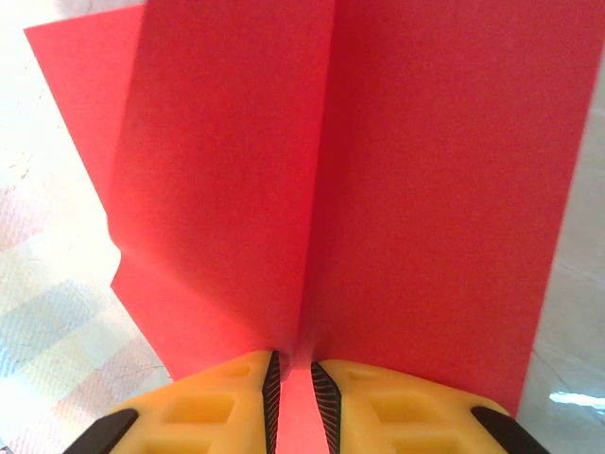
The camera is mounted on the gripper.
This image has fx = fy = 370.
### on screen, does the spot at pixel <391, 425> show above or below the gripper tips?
Below.

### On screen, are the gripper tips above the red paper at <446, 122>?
No.

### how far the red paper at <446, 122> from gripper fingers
Approximately 6.8 centimetres.

